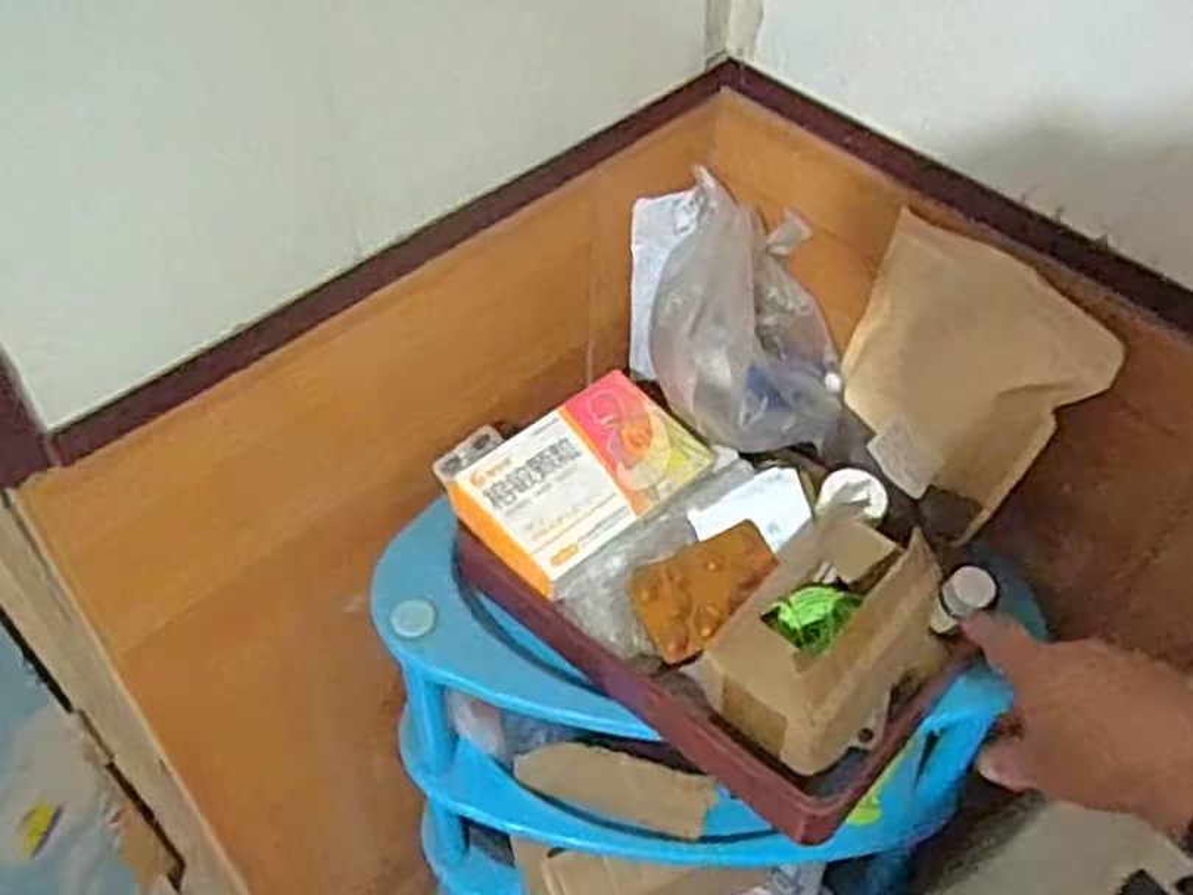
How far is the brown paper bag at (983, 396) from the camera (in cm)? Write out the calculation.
Edge pixels: (901, 208), (1103, 392)
Actual size ~ 17.9 cm
Size in the image = sqrt((1103 - 901)**2 + (392 - 208)**2) = 273 px
Focal length ~ 1100 px
Distance from the camera = focal length * actual size / size in the image = 1100 * 17.9 / 273 = 72.1 cm
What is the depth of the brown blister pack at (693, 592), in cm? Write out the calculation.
Edge pixels: (641, 628), (775, 554)
Actual size ~ 10.1 cm
Size in the image = sqrt((775 - 641)**2 + (628 - 554)**2) = 153 px
Distance from the camera = focal length * actual size / size in the image = 1100 * 10.1 / 153 = 72.6 cm
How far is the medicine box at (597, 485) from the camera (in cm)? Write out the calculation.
Edge pixels: (488, 549), (662, 406)
Actual size ~ 15.3 cm
Size in the image = sqrt((662 - 488)**2 + (549 - 406)**2) = 225 px
Distance from the camera = focal length * actual size / size in the image = 1100 * 15.3 / 225 = 74.8 cm
